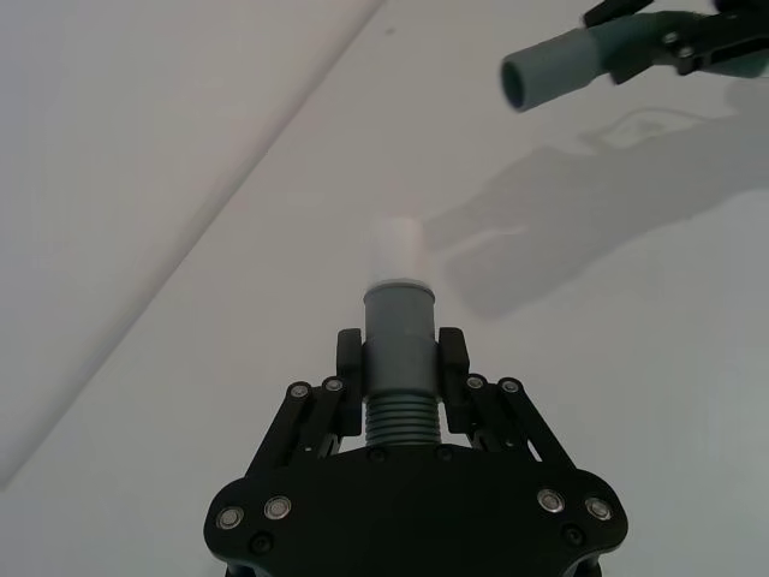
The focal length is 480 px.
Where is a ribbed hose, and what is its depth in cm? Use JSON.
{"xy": [399, 417], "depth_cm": 14.8}
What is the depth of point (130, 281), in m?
0.380
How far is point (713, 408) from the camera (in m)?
0.226
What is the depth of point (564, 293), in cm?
27.8
